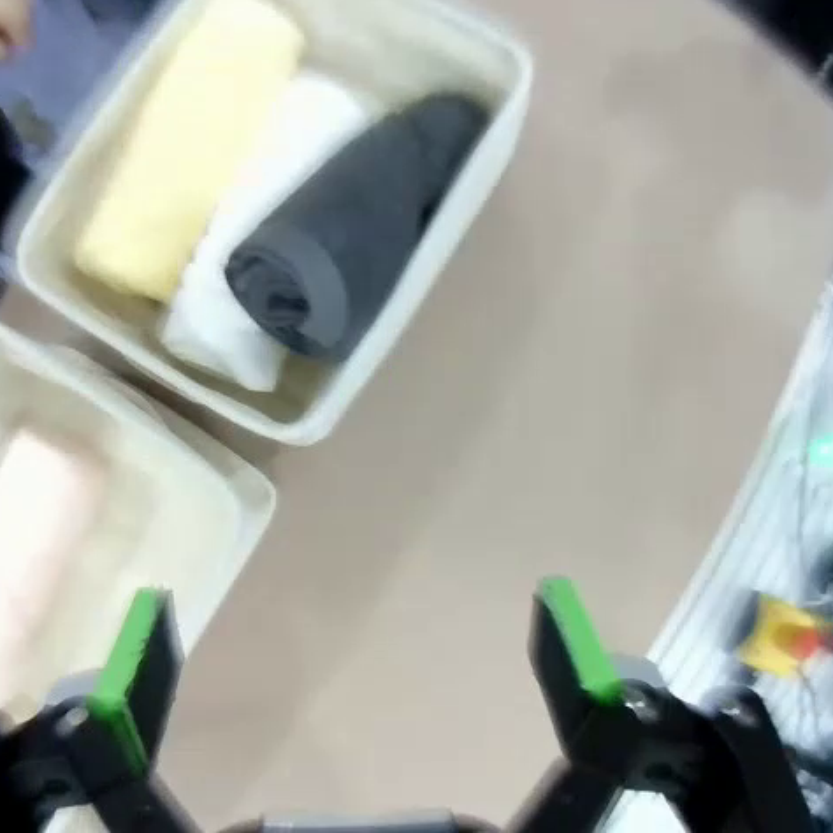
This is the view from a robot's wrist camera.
I need the width of the grey towel at (317, 271). Round it. Answer in a sentence.
Answer: I'd put it at 0.07 m.
